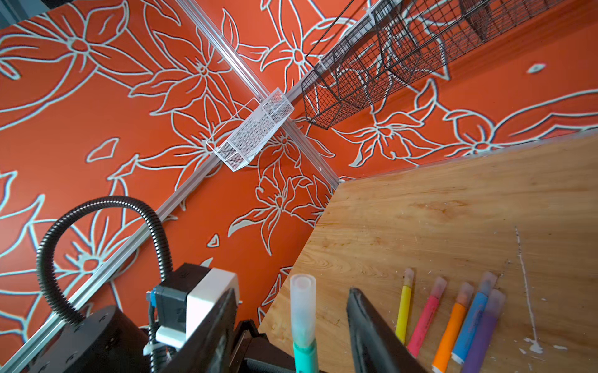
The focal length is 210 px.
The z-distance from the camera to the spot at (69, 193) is 50 cm.
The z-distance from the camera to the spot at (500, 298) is 30 cm.
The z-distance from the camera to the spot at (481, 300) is 31 cm.
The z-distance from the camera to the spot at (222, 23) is 69 cm.
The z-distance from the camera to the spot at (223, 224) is 67 cm.
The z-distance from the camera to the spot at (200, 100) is 69 cm.
